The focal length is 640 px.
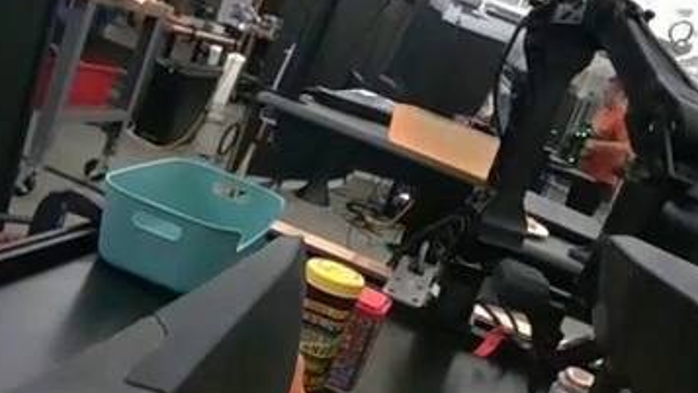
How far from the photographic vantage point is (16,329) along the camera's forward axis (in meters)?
0.484

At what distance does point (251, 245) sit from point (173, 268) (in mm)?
95

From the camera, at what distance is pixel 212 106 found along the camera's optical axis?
5.054 m

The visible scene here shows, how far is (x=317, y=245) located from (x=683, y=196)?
504mm

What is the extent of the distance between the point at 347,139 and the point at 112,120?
2.664 m

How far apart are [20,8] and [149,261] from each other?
1.361 m

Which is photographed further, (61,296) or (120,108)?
(120,108)

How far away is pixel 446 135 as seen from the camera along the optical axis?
3.700 feet

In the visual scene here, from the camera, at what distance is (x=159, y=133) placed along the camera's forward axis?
449.8cm

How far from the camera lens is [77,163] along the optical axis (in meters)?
3.584

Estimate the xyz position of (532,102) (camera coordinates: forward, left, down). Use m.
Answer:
(0.704, -0.210, -0.107)

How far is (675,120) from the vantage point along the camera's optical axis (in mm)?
476

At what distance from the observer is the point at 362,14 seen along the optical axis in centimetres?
151.9

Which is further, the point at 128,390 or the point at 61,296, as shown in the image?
the point at 61,296

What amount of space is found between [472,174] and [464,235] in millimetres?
385

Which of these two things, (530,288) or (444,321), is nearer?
(530,288)

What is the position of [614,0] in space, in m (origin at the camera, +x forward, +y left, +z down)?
(0.601, -0.266, -0.195)

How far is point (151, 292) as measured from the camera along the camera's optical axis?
24.00 inches

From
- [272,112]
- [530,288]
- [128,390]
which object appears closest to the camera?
[128,390]

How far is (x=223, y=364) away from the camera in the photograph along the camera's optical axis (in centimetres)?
7.2

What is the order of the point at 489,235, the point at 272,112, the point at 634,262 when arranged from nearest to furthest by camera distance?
the point at 634,262, the point at 489,235, the point at 272,112

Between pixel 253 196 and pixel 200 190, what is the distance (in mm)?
65

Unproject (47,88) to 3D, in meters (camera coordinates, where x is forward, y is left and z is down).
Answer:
(2.995, 1.384, -0.502)
